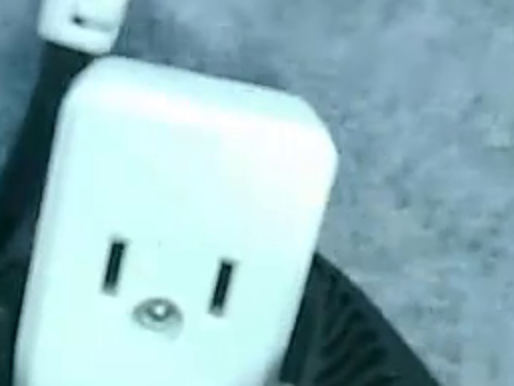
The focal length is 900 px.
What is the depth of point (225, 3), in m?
0.113
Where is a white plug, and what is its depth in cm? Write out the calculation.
Location: (187, 181)
Edge pixels: (28, 282), (289, 336)
Size in the image = sqrt((289 - 28)^2 + (336 - 282)^2) = 267 px
Actual size: about 3.0 cm
Distance = focal length * actual size / size in the image = 900 * 3.0 / 267 = 10.1 cm
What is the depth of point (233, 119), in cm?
9.6
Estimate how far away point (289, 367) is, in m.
0.108
